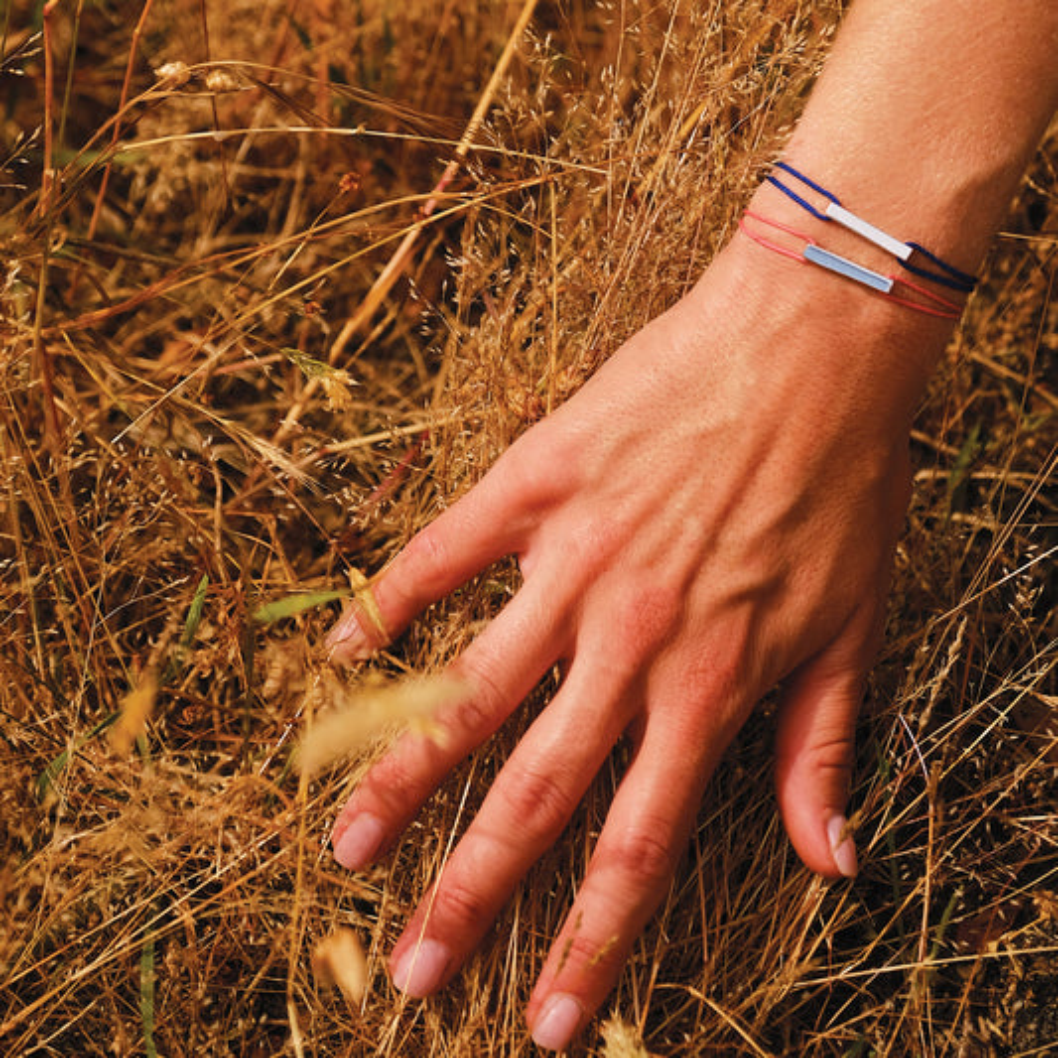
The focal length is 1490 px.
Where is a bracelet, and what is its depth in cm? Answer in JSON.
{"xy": [848, 268], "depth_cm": 34.9}
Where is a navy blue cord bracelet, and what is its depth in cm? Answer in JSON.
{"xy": [872, 233], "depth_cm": 34.8}
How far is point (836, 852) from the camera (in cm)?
36.7
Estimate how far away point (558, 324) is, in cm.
39.4
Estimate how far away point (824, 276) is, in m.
0.352
